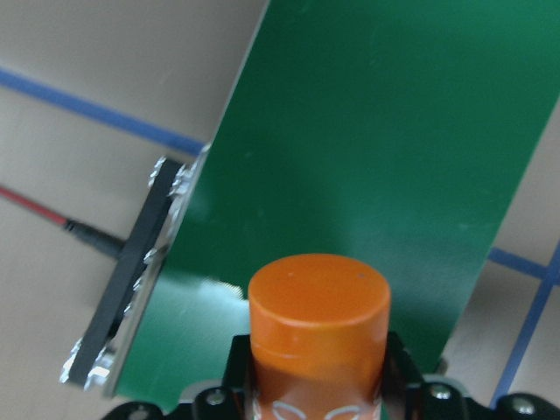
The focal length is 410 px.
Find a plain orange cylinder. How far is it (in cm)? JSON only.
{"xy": [319, 305], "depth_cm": 12.5}
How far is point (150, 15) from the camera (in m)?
0.25
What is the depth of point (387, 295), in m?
0.13
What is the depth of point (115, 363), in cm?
20.1
